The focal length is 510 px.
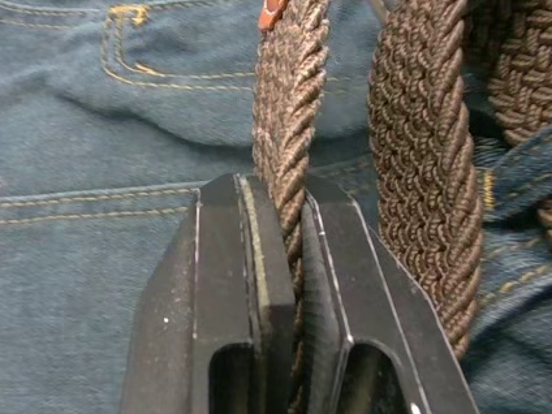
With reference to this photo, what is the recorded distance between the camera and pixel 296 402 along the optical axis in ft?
0.23

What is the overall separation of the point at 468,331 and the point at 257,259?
4.7cm

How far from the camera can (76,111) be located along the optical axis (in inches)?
7.21

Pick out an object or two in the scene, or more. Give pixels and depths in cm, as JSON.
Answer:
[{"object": "braided belt", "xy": [289, 136], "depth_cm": 7.7}]

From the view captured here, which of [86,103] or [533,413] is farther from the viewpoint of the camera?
[86,103]

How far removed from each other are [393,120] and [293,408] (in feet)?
0.22

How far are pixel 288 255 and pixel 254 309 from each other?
0.041 feet

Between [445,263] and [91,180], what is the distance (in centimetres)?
12.1

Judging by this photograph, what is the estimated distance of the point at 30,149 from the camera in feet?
0.59

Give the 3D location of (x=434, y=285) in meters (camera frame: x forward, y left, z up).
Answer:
(0.098, -0.029, -0.014)

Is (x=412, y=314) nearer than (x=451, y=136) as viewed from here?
Yes

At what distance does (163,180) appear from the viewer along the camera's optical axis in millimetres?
166

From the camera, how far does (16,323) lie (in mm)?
155

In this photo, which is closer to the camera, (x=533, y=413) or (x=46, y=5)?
(x=533, y=413)

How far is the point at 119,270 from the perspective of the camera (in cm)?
15.5

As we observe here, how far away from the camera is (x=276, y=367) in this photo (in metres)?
0.07

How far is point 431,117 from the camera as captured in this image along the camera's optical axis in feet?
0.34

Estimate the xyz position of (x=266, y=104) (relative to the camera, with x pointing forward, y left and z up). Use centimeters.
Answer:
(9.3, 0.2, 1.9)
